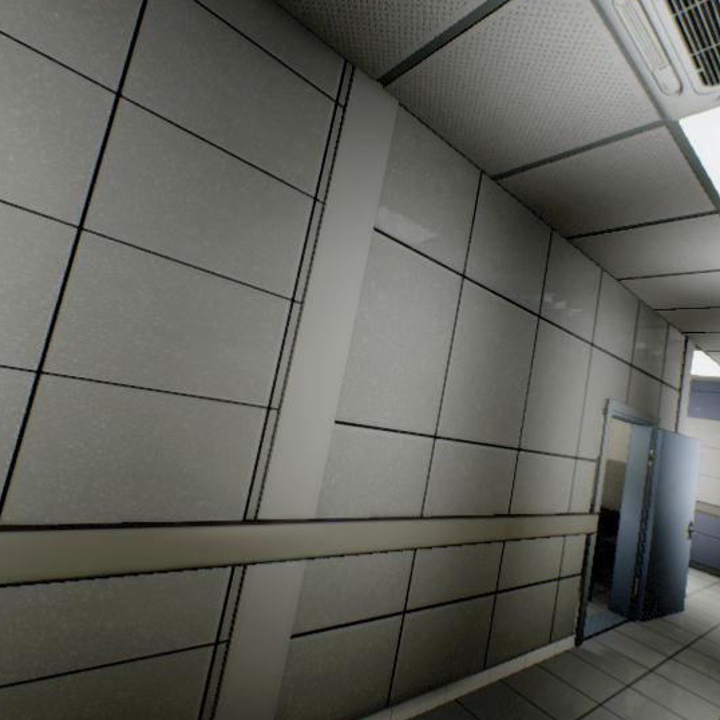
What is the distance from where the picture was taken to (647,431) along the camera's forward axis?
186 inches

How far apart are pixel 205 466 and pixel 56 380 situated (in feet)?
1.97

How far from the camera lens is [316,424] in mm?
2004

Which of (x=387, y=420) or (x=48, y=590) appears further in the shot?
(x=387, y=420)

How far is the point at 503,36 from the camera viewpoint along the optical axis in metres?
1.72

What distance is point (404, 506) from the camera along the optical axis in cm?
242

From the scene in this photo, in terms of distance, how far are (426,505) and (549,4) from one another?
7.88 ft

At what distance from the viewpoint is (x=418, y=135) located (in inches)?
92.6

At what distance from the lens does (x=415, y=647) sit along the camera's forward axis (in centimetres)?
253

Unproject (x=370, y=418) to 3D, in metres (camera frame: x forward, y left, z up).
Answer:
(2.24, -0.05, -0.30)

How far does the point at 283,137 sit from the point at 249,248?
0.52 meters

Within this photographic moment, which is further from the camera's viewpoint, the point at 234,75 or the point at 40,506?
the point at 234,75

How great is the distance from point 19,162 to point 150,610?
5.23 ft

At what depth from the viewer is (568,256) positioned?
3.43 meters

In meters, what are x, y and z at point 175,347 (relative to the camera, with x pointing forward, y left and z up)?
(1.63, 0.70, 0.05)

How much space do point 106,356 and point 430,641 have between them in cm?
242

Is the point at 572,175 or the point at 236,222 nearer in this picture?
the point at 236,222

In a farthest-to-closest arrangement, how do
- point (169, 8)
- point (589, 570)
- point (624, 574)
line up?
point (624, 574) → point (589, 570) → point (169, 8)

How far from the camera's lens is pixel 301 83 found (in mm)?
1896

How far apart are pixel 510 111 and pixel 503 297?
1.17 meters

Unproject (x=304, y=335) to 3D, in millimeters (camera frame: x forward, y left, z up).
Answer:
(1941, 251, 114)

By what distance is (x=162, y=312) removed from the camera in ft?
5.24

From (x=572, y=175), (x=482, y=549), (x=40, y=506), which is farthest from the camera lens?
(x=482, y=549)
